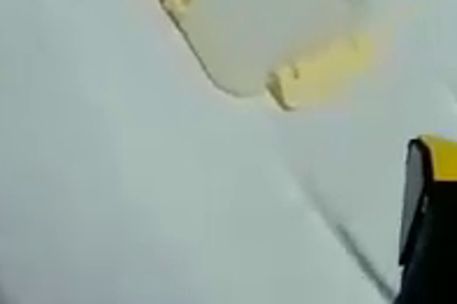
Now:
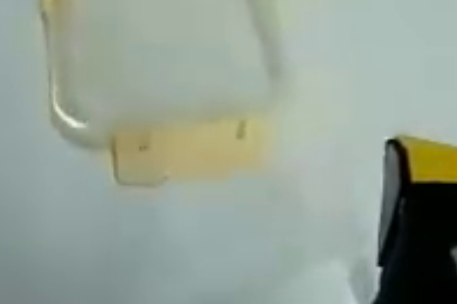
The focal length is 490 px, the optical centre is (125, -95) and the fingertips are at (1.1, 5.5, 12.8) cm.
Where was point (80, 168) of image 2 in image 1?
[249, 110]
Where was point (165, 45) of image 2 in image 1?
[270, 8]
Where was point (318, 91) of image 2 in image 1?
[393, 5]
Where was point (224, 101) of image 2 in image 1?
[326, 35]
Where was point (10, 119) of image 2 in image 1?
[175, 98]
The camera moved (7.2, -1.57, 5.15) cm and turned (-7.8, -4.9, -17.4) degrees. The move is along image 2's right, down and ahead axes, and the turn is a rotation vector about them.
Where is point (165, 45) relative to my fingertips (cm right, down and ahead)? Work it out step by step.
In image 1: (270, 8)
Lens distortion: small
Corrected for the turn = (270, 8) rotated by (7.8, 4.9, 17.4) degrees = (284, -13)
Parallax in x = 284 - 165 = 119 px
Pixels from centre = 284 - 125 = 159 px
Depth = (focal length * move right - pixels from centre * move ahead) / parallax = (490 * 7.2 - 159 * 5.15) / 119 = (3528 - 818.85) / 119 = 2709.15 / 119 = 22.8 cm
Right of the camera ≈ 1.9 cm
Down from the camera ≈ 6.7 cm
From the fingertips = (right, down, depth) - fingertips = (1.9, 6.7, 22.8) - (1.1, 5.5, 12.8) = (0.8, 1.2, 10.0) cm
Between the fingers? no
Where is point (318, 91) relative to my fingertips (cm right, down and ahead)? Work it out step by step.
In image 1: (393, 5)
Lens distortion: too large to triangulate
Depth by eye ≈ 20.9 cm
Right of the camera ≈ 9.2 cm
Down from the camera ≈ 8.9 cm
From the fingertips = (right, down, depth) - fingertips = (9.2, 8.9, 20.9) - (1.1, 5.5, 12.8) = (8.1, 3.4, 8.1) cm
Between the fingers? no
